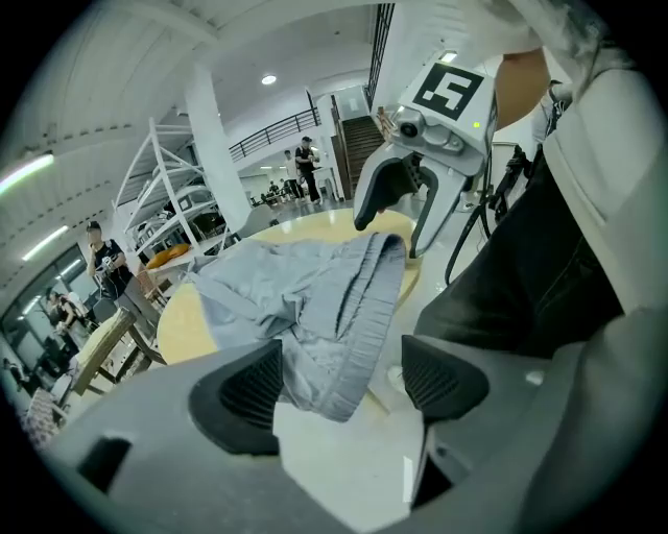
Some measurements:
How far would I have to move to get from the point at <220, 202> to the point at <395, 150> in a straight line?
Options: 45.7 feet | 6.0 feet | 11.8 feet | 23.2 feet
Answer: 6.0 feet
Identify the one closer to the camera: the point at <205, 203> or the point at <222, 226>.
Options: the point at <205, 203> | the point at <222, 226>
Answer: the point at <205, 203>
camera distance: the point at <395, 150> less than the point at <220, 202>?
Options: Yes | No
Answer: Yes
